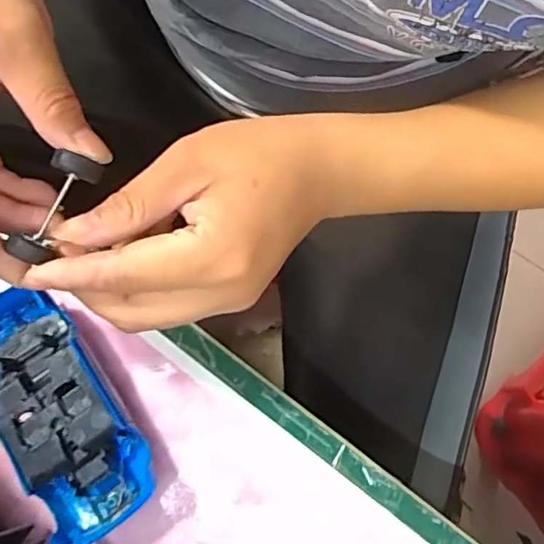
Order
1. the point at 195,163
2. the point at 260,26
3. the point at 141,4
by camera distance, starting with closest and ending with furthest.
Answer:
the point at 195,163
the point at 260,26
the point at 141,4

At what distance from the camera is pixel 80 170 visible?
25.1 centimetres

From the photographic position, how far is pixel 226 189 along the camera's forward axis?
0.24m

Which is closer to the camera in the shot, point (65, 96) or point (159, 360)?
point (65, 96)

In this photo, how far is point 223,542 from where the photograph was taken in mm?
318

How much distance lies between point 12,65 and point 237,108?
0.670 feet

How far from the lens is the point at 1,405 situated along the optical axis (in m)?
0.31

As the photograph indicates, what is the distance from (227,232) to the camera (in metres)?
0.23

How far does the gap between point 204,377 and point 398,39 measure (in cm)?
21.6

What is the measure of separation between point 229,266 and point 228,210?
0.076ft

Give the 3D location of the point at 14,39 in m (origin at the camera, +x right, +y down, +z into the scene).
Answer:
(-0.103, -0.095, 0.230)

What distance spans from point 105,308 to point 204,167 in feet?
0.24

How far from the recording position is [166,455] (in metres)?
0.33

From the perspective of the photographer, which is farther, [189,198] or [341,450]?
[341,450]

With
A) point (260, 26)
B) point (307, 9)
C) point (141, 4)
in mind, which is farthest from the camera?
point (141, 4)

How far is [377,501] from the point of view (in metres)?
0.31

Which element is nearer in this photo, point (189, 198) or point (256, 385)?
point (189, 198)

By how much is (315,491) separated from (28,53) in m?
0.26

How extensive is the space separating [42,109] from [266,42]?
14.0 centimetres

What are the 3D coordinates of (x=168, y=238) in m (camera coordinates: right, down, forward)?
(-0.042, -0.015, 0.236)

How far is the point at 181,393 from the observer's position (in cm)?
33.5

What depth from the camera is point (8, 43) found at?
0.755 ft

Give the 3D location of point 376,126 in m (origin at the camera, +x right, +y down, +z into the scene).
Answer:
(0.053, -0.074, 0.271)
